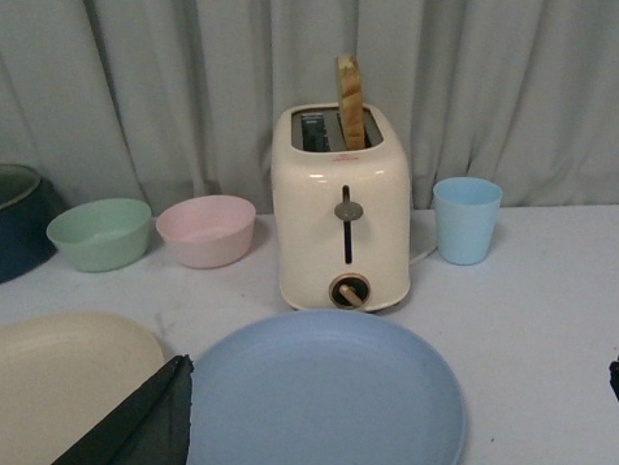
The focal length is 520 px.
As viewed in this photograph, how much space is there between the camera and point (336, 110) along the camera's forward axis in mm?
608

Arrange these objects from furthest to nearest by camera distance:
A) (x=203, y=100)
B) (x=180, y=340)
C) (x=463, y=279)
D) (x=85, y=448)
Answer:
(x=203, y=100), (x=463, y=279), (x=180, y=340), (x=85, y=448)

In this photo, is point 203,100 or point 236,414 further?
point 203,100

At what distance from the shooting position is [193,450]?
395 mm

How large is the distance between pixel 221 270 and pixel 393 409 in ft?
0.949

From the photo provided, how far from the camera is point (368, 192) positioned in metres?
0.452

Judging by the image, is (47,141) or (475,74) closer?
(475,74)

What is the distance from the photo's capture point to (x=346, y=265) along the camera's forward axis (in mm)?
483

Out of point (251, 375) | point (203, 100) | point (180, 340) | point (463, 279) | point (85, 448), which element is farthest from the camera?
point (203, 100)

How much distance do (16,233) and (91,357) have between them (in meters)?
0.219

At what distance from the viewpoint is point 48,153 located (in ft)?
2.236

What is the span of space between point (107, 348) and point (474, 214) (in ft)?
1.310

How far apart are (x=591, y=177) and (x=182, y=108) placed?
1.777 ft

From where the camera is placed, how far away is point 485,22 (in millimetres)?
561

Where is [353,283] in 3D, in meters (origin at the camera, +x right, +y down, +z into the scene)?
(0.042, 0.048, 0.490)

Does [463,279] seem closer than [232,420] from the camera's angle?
No

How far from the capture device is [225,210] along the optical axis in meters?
0.693

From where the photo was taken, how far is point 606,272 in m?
0.570

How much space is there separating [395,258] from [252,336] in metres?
0.154

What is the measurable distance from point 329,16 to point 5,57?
0.371 m

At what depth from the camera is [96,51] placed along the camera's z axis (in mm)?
616

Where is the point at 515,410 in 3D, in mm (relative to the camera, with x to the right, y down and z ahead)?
(168, 146, 409)

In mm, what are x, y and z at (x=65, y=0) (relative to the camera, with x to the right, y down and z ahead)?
(-263, -251, 577)
